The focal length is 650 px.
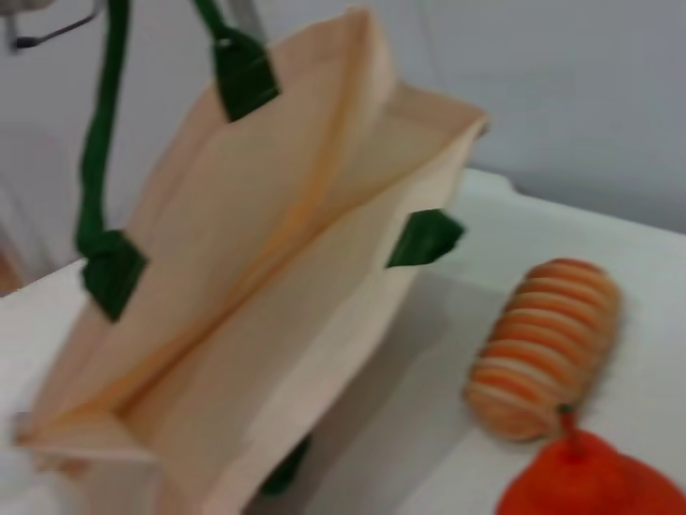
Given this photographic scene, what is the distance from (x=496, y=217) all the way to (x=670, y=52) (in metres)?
0.180

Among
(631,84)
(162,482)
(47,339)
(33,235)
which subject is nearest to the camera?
(162,482)

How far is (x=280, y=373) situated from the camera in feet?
1.166

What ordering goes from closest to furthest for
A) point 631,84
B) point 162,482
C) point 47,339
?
1. point 162,482
2. point 631,84
3. point 47,339

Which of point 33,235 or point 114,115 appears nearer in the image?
point 114,115

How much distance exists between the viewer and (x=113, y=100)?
1.184 ft

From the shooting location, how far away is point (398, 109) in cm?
37.8

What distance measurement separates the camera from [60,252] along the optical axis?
826 millimetres

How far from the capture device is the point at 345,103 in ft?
1.262

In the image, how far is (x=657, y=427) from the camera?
32.6cm

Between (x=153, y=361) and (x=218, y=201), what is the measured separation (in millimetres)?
111

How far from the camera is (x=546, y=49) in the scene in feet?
1.798

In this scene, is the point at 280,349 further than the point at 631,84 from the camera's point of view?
No

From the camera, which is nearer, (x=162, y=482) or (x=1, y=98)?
(x=162, y=482)

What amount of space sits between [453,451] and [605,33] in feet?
1.098

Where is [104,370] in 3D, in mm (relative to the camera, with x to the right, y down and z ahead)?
(-134, 61, 356)

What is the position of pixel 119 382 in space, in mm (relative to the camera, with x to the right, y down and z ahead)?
(-135, 72, 382)

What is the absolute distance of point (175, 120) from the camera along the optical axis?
87.0 cm

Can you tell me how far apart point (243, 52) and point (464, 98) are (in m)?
0.392

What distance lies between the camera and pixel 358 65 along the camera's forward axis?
37.0 cm

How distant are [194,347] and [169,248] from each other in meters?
0.098

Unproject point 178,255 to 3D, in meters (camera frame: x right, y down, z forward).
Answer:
(-0.094, -0.002, 0.358)

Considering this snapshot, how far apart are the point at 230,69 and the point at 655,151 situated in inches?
13.73
